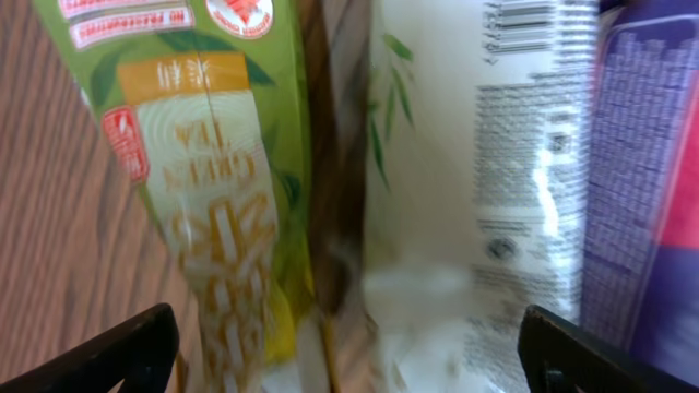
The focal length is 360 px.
- claw alignment to the white packet seen at (482, 61): Right 1.1 inches and up 2.6 inches
- finger-to-purple packet seen at (639, 310) gap: 2.8 inches
- the white packet seen at (482, 61) ahead of fingertips along the gripper's pointing direction: 0.3 inches
